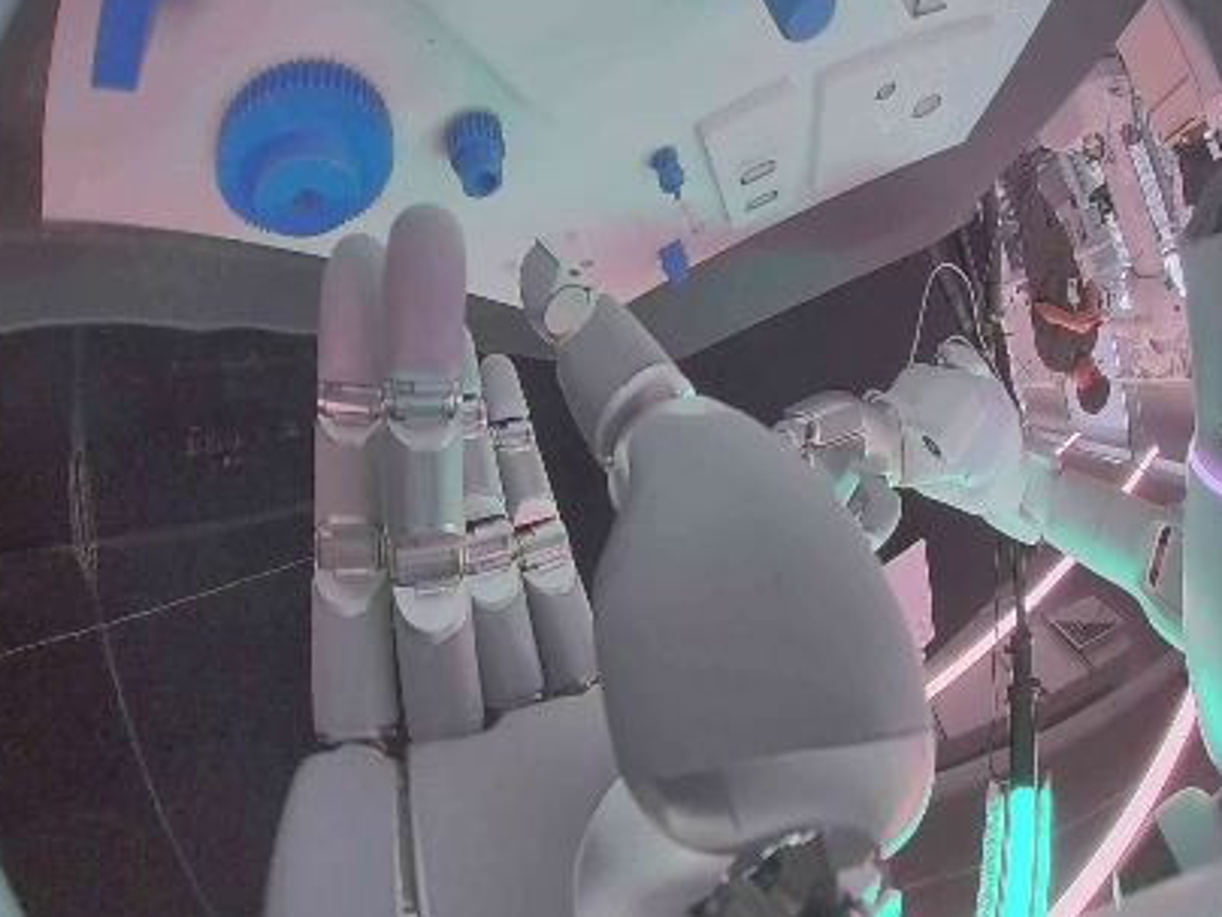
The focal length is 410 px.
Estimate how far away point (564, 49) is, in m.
0.114
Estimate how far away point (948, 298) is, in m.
0.608
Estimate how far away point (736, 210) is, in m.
0.261
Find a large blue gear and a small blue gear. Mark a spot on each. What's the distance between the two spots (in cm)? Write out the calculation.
Large blue gear: at (300, 143), depth ~ 8.8 cm
Small blue gear: at (476, 149), depth ~ 12.9 cm
Gap across the image ~ 4.7 cm
Depth gap = 12.9 - 8.8 = 4.1 cm
Distance = sqrt(gap across the image**2 + depth gap**2) = sqrt(4.7**2 + 4.1**2) = 6.2 cm
